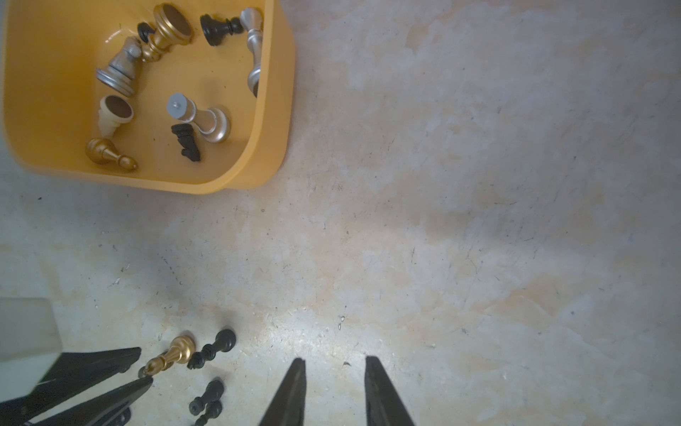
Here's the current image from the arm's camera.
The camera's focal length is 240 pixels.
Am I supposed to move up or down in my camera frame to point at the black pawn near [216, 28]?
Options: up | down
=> up
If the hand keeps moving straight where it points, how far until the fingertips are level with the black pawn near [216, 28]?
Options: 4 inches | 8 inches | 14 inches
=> 8 inches
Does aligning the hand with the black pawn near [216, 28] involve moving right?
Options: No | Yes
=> No
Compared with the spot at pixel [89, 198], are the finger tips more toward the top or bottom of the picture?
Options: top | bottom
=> bottom
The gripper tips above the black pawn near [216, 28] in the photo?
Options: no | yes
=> no
